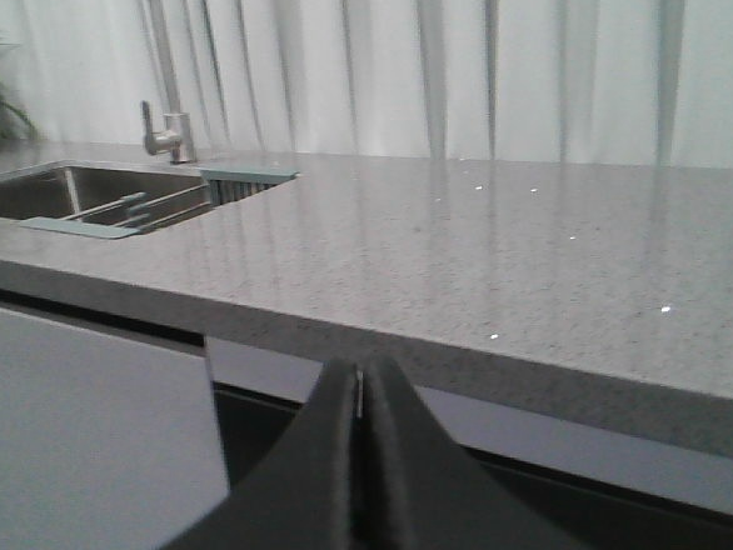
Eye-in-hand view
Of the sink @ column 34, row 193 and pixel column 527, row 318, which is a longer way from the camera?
the sink @ column 34, row 193
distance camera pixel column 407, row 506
0.073 m
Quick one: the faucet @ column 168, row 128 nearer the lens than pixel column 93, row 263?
nope
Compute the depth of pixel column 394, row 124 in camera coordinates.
1.097 m
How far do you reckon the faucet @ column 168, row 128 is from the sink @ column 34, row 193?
0.316 m
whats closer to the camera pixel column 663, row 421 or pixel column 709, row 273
pixel column 663, row 421
